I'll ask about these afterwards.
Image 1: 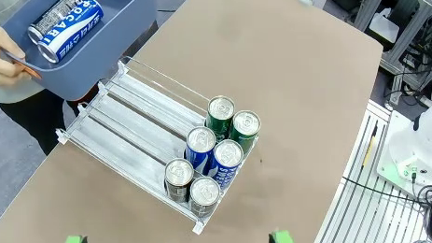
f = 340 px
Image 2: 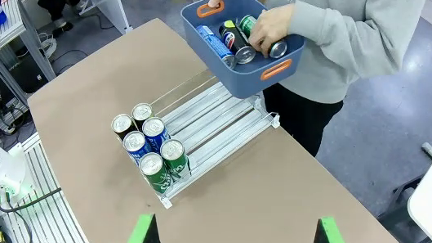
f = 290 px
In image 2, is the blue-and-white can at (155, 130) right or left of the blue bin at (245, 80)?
left

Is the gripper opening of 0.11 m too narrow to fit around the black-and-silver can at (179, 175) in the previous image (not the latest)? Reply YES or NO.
NO

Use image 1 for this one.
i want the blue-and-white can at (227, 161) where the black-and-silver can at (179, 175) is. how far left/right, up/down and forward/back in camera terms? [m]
0.082 m left; 0.025 m down; 0.007 m forward

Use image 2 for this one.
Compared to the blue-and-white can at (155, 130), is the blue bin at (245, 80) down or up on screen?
up

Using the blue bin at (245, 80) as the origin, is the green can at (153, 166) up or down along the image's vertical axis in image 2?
down

